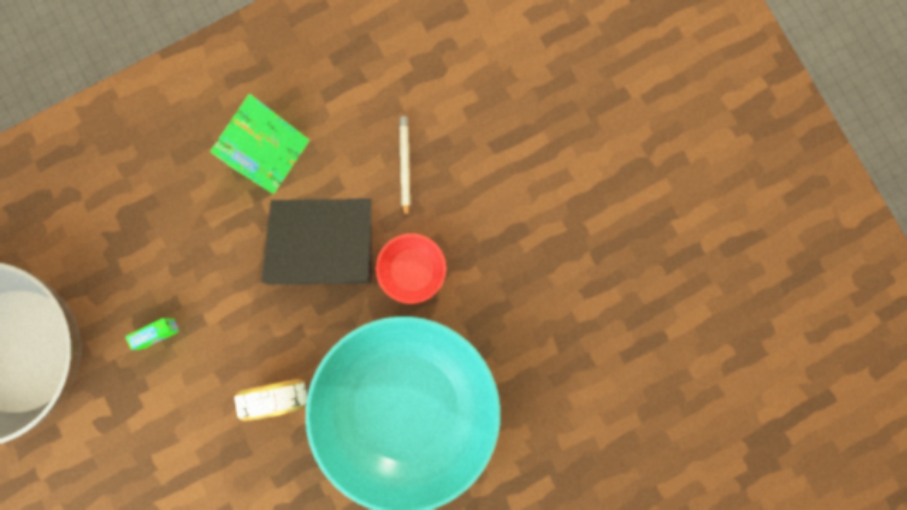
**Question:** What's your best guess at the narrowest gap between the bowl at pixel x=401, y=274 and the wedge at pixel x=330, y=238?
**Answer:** 0.009 metres

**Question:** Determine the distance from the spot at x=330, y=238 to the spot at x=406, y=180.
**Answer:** 0.124 metres

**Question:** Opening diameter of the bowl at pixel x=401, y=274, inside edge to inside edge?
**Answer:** 0.084 metres

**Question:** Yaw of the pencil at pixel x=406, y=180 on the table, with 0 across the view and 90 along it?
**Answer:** 88°

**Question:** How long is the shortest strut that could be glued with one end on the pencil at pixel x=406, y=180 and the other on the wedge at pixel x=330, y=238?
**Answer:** 0.041 metres

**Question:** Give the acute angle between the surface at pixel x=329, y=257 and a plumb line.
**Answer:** 66°

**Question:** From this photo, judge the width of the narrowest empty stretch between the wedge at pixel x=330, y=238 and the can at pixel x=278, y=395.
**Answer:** 0.121 metres

